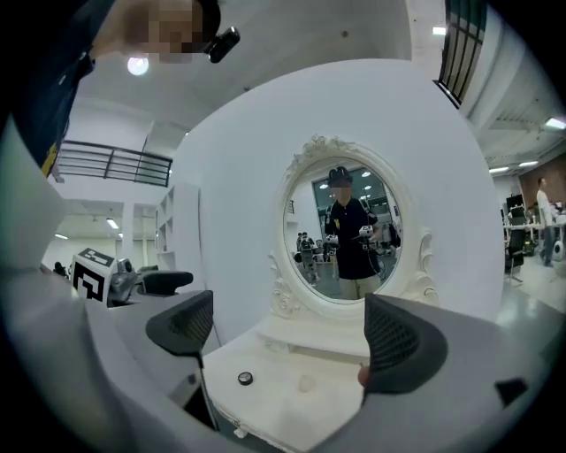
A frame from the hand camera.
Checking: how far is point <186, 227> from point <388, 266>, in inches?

58.4in or so.

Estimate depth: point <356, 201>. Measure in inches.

Estimated at 18.2in.

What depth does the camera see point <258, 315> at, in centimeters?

About 72.3cm.

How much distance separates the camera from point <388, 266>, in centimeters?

About 38.8cm.

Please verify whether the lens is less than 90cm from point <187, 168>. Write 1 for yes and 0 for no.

0

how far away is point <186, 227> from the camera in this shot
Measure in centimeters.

It's roughly 108.4cm from the lens.

